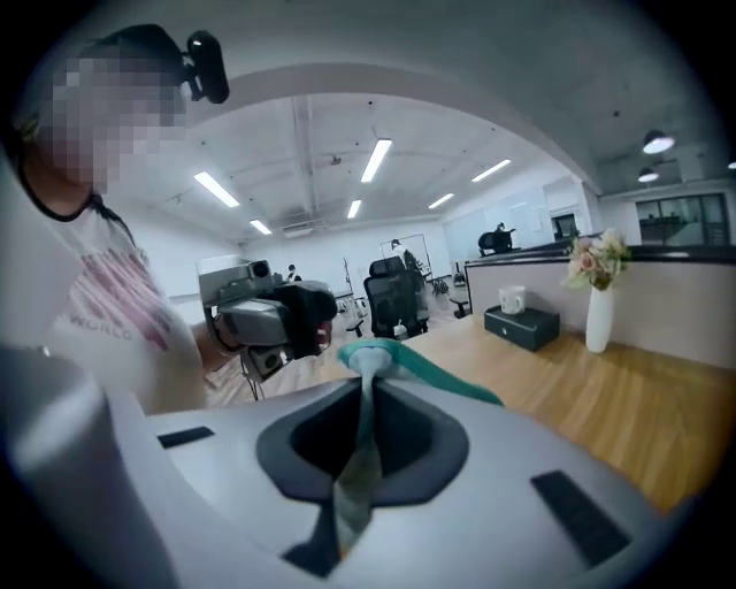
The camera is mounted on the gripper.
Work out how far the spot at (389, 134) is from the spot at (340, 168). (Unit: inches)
53.5 in
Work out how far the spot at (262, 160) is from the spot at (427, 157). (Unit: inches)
137.6 in
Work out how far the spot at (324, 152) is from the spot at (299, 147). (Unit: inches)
22.0 in
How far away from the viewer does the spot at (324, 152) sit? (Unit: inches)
111.7 in
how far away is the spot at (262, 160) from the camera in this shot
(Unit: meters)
2.409 m
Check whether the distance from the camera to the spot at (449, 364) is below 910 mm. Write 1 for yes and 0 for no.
1
